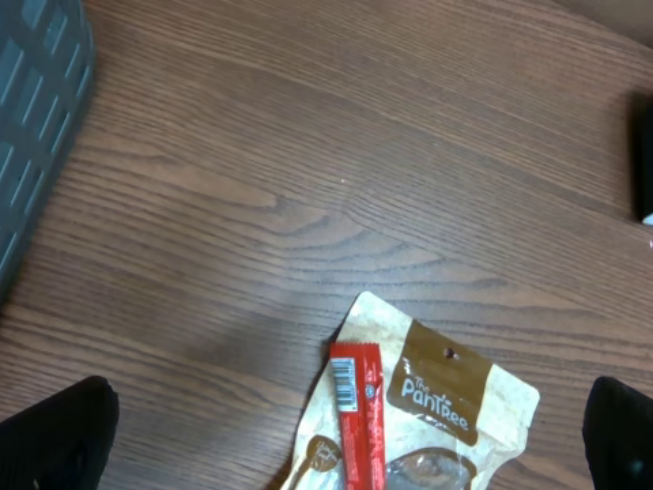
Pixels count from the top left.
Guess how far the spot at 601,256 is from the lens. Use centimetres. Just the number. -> 35.6
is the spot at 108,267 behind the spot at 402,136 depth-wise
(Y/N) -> N
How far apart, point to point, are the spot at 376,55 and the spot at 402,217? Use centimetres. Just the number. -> 13.0
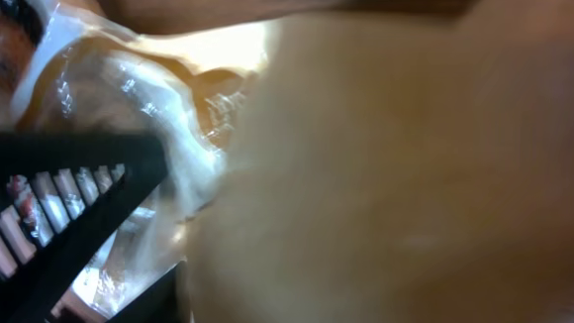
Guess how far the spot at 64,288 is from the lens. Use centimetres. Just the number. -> 8.6
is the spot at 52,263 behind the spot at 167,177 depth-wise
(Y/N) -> N
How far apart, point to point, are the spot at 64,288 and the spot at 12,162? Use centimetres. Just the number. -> 3.8
